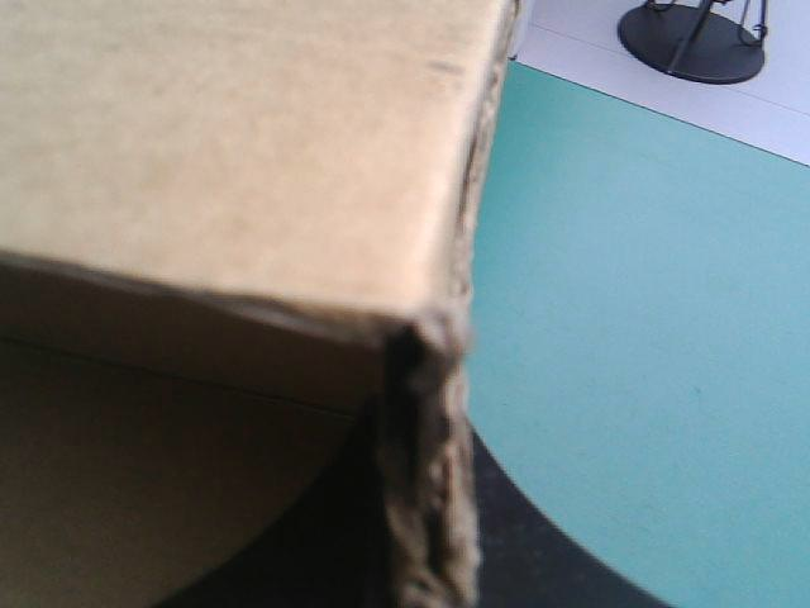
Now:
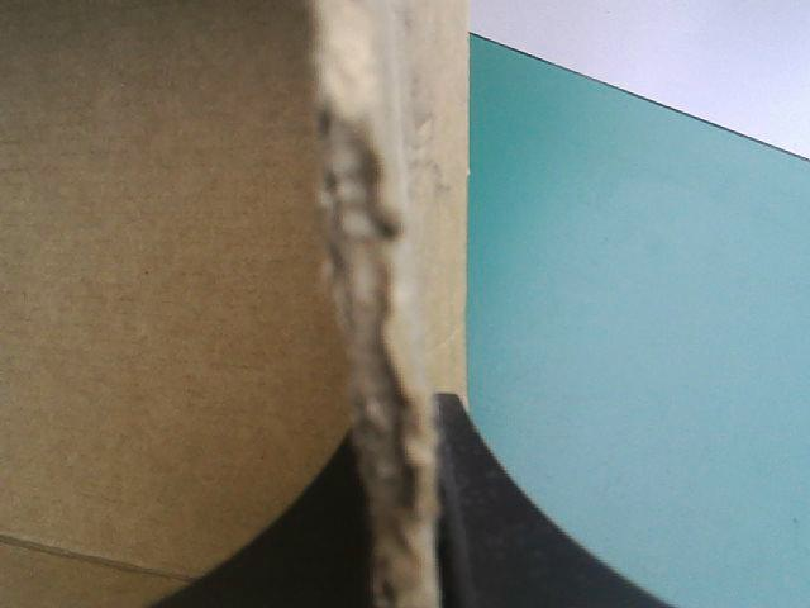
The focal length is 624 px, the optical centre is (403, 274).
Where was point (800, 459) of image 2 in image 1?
[680, 332]
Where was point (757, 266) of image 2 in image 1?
[627, 183]
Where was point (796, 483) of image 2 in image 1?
[679, 351]
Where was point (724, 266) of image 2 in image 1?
[598, 181]
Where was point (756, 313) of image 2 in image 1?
[629, 217]
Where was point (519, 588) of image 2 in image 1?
on the gripper
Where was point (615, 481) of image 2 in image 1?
[499, 347]
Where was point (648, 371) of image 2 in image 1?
[531, 257]
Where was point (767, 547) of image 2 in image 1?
[656, 407]
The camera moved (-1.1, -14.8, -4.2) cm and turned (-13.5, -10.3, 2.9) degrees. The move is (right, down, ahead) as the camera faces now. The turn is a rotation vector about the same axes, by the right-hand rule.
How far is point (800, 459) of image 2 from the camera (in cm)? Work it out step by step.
Same point in image 1: (680, 332)
Lens distortion: small
With the camera's turn undone = (680, 332) rotated by (13.5, 10.3, -2.9) degrees = (830, 163)
Disparity in y = 163 − 459 = -296 px
Pixels from centre = 163 − 274 = -111 px
Depth = (focal length × move down − pixels from centre × move ahead) ÷ disparity = (624 × (-14.8) − (-111) × (-4.2)) ÷ (-296) = (-9235.2 − 466.2) ÷ (-296) = -9701.4 ÷ (-296) = 32.8 cm
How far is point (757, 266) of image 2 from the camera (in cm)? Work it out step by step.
Same point in image 1: (627, 183)
Lens distortion: small
With the camera's turn undone = (627, 183) rotated by (13.5, 10.3, -2.9) degrees = (777, -9)
Disparity in y = -9 − 266 = -275 px
Pixels from centre = -9 − 274 = -283 px
Depth = (focal length × move down − pixels from centre × move ahead) ÷ disparity = (624 × (-14.8) − (-283) × (-4.2)) ÷ (-275) = (-9235.2 − 1188.6) ÷ (-275) = -10423.8 ÷ (-275) = 37.9 cm
